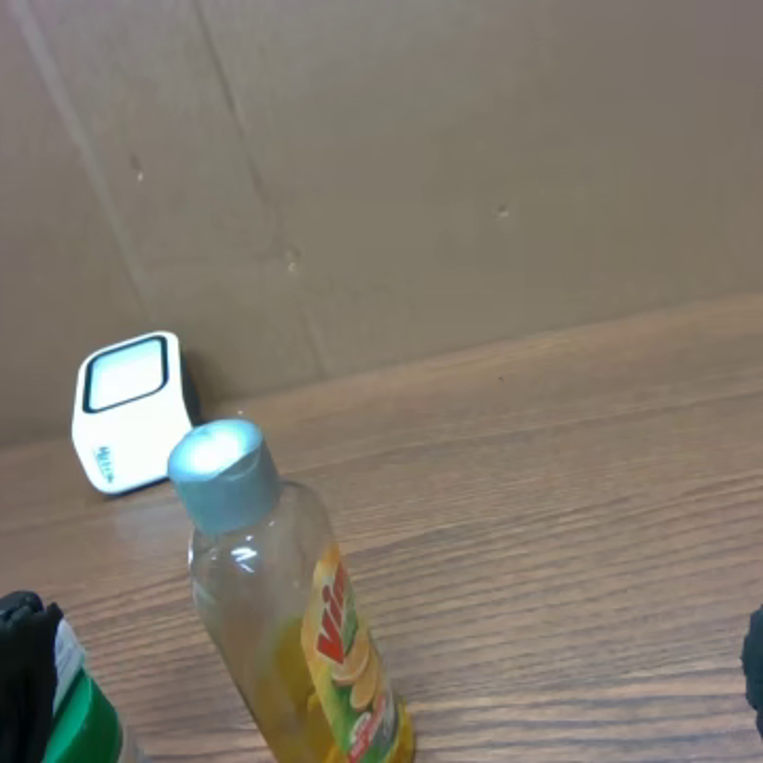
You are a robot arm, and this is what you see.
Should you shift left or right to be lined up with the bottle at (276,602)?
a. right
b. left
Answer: b. left
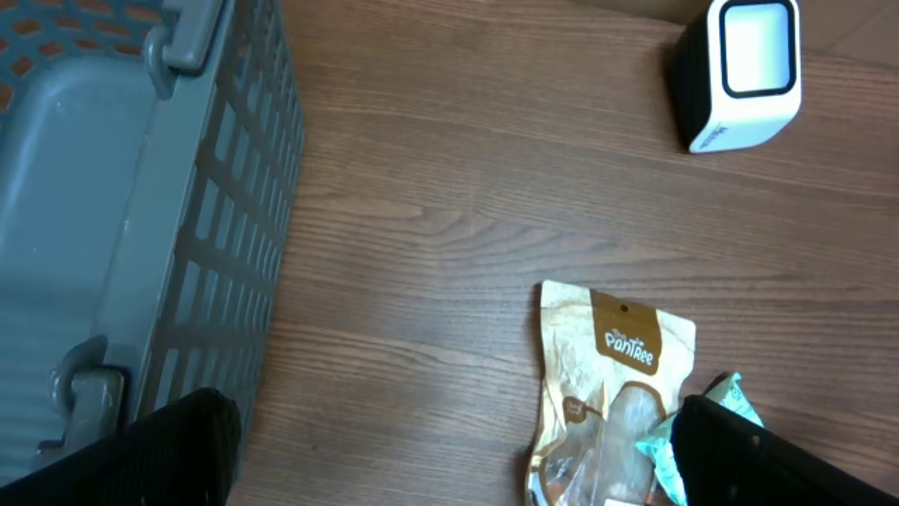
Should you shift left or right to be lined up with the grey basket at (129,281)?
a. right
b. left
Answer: b. left
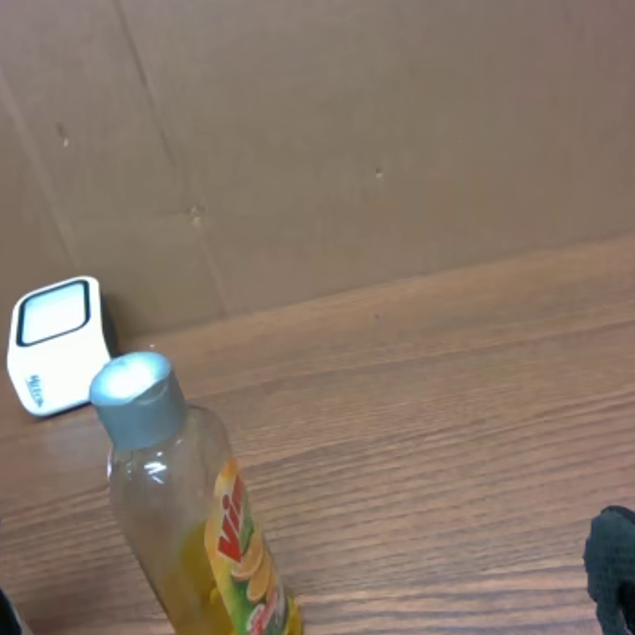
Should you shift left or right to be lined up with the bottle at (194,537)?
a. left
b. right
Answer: a. left
